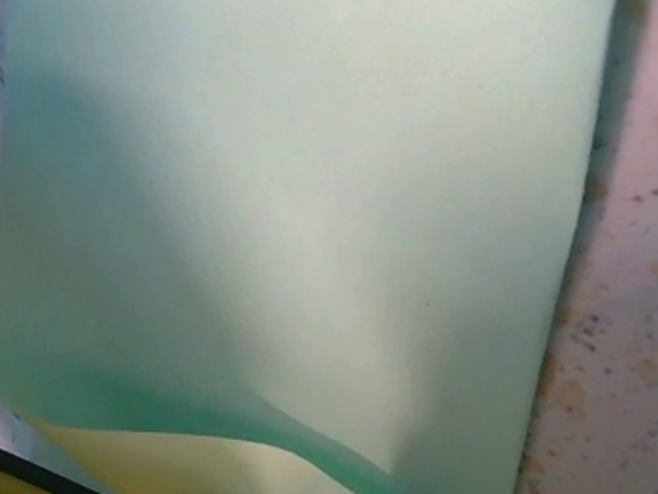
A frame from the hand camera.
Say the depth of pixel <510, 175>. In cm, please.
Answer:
7.2 centimeters
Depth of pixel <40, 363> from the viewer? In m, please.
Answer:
0.136 meters
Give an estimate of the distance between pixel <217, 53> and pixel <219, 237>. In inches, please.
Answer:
0.9 inches
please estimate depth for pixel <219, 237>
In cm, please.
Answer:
10.0 centimeters
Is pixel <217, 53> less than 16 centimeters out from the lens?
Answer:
Yes
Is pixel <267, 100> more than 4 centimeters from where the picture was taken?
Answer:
Yes
